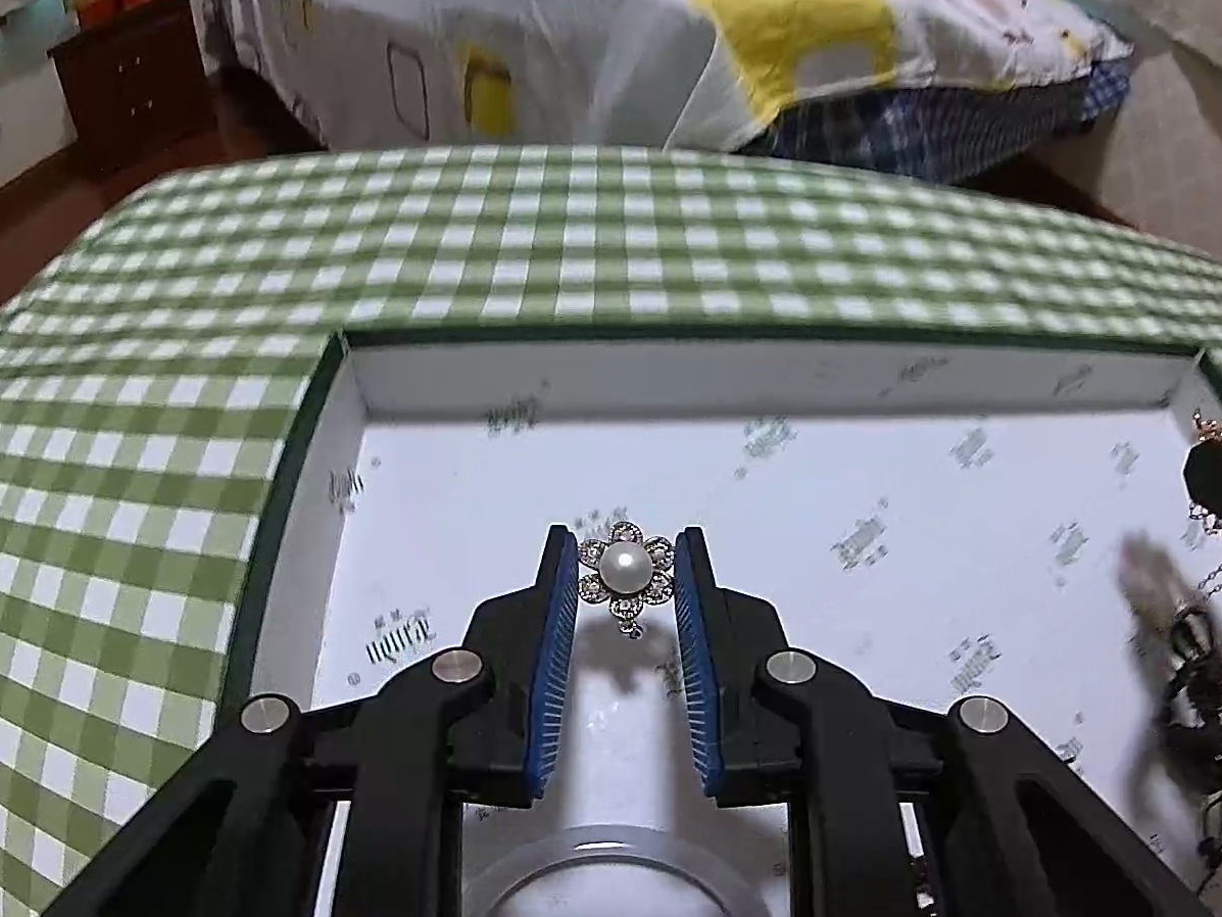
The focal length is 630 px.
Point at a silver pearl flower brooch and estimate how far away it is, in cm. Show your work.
Pixel: (629, 574)
Endpoints: (601, 603), (650, 539)
Size in pixels = √((650 - 601)² + (603 - 539)²) = 81 px
Physical size ≈ 1.7 cm
Depth = focal length · physical size / size in pixels = 630 · 1.7 / 81 = 13.2 cm
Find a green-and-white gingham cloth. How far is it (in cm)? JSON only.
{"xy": [136, 482], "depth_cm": 16.3}
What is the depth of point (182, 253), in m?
0.276
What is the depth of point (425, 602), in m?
0.148
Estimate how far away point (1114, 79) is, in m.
0.929
